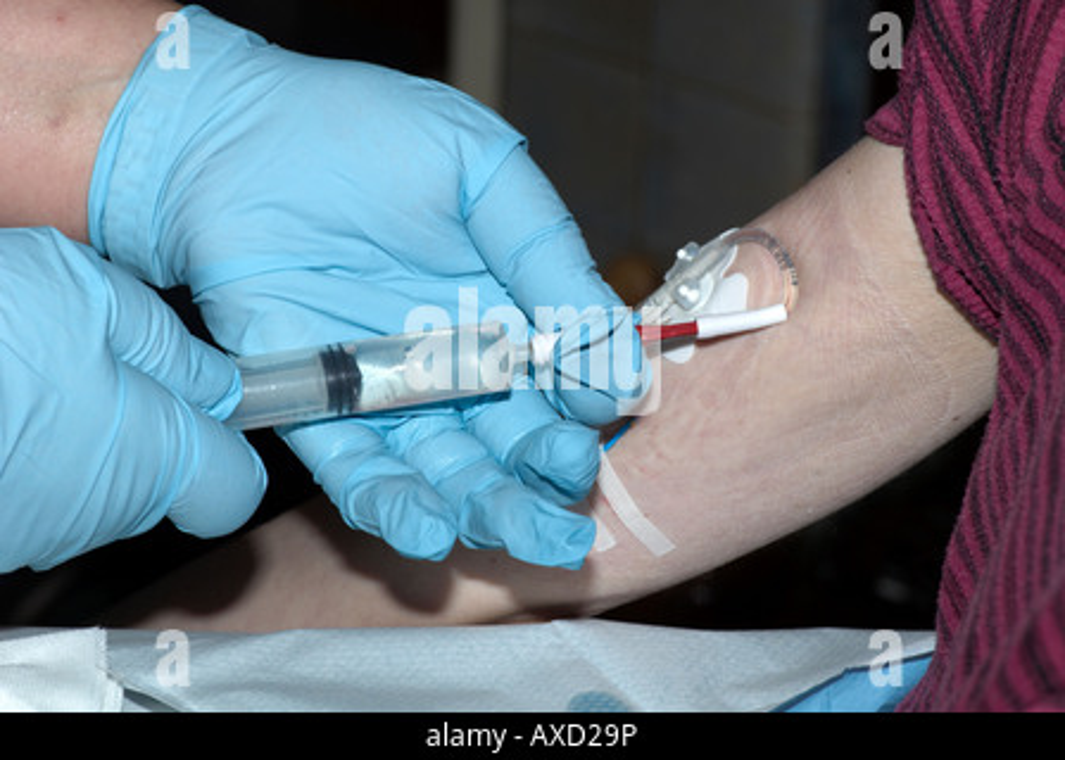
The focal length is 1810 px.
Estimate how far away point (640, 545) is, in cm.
54.1
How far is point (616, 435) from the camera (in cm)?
54.0
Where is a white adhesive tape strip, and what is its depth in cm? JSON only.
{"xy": [631, 511], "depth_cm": 53.7}
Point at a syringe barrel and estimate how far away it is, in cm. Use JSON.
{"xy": [374, 376], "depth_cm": 47.9}
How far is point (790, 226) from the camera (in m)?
0.523
